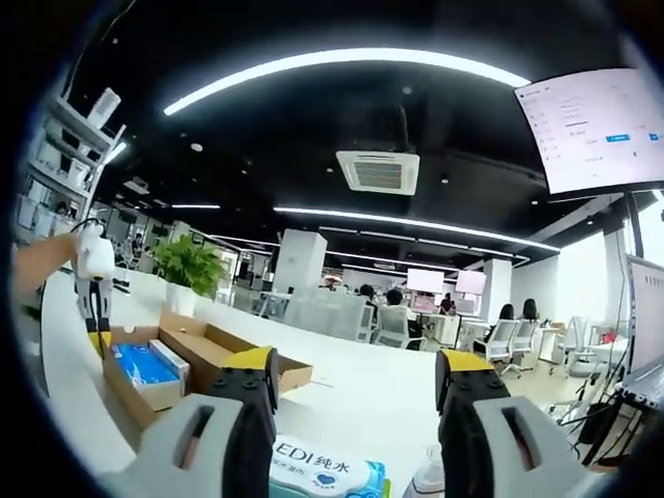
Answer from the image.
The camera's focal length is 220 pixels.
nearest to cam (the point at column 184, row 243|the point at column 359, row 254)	The point at column 184, row 243.
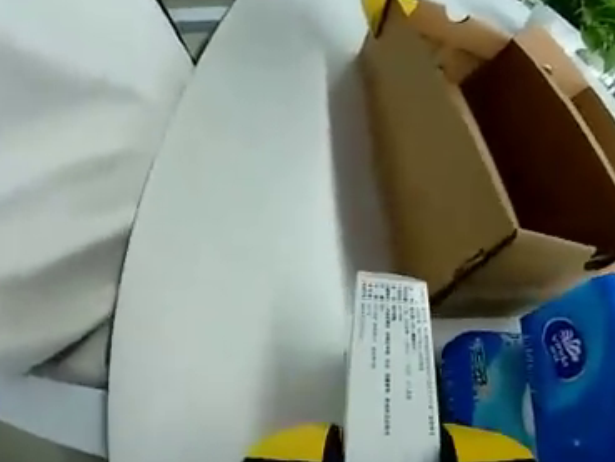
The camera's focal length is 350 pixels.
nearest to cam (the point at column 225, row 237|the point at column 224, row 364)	The point at column 224, row 364.
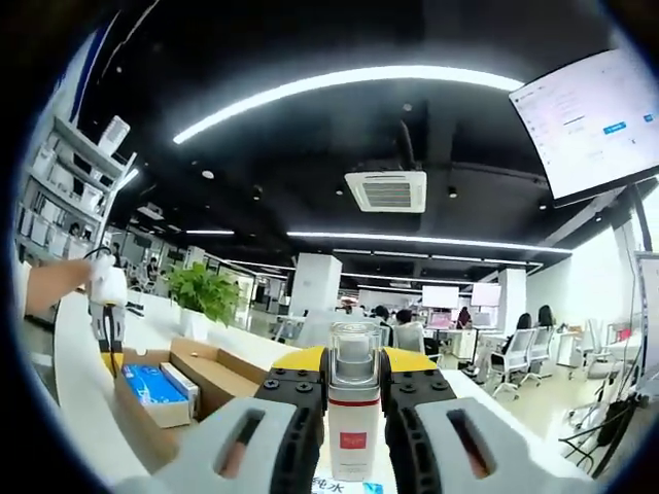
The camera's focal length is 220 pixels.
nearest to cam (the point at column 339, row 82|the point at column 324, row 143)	The point at column 339, row 82.
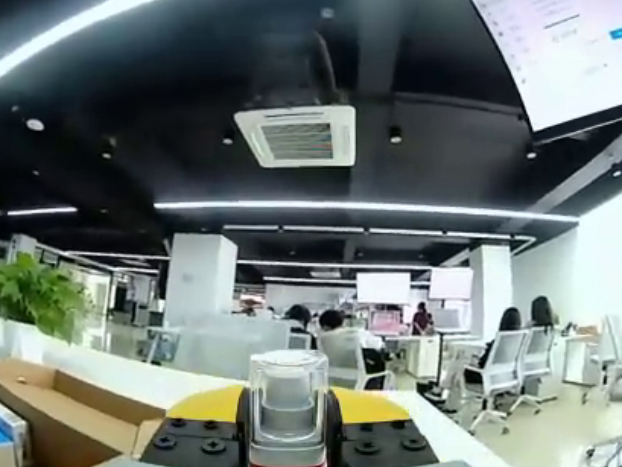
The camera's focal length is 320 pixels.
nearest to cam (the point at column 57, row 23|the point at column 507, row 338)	The point at column 57, row 23.
